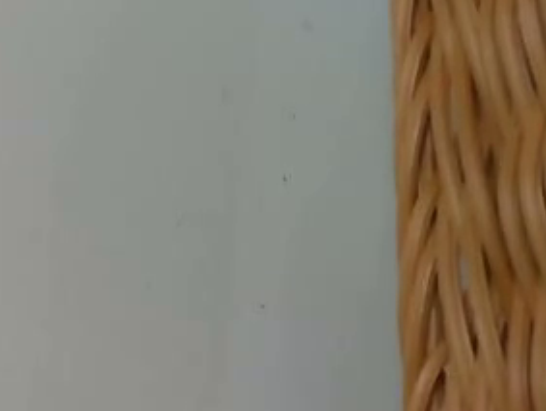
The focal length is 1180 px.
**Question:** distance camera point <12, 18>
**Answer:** 28.9 centimeters

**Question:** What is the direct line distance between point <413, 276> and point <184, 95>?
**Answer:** 15.0 centimeters

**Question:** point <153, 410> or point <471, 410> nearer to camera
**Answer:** point <471, 410>

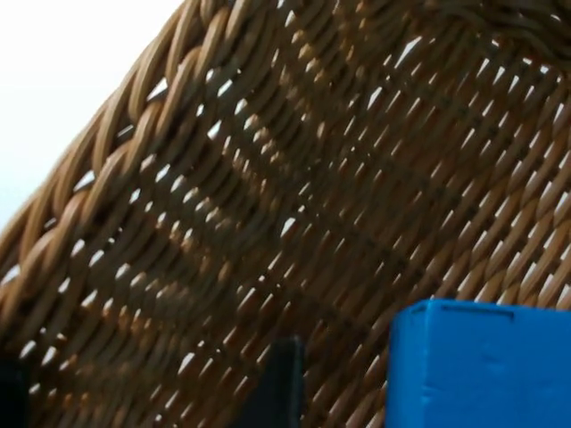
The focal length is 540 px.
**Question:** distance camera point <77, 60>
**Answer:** 34.4 centimeters

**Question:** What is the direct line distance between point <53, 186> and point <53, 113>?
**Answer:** 25.2 centimeters

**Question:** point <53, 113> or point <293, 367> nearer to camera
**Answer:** point <293, 367>

